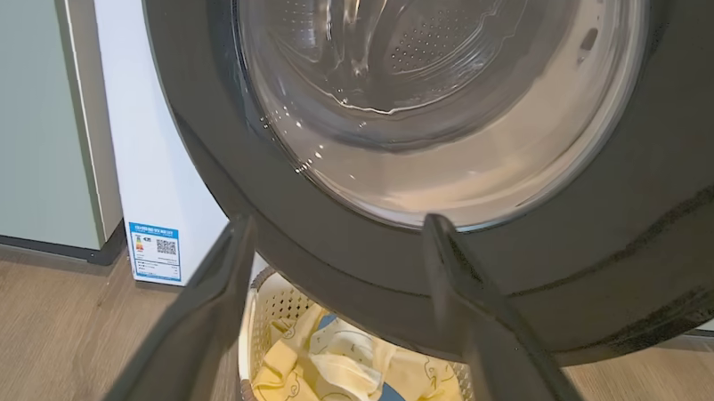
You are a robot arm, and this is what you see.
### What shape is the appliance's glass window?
The glass window is round.

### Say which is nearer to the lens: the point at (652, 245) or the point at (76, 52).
point at (652, 245)

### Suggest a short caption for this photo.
Gripper facing a front-loading washer

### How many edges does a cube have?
12 edges

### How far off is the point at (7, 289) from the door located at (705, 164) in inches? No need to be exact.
32

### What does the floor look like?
It is a light brown floor with a wood-grain look.

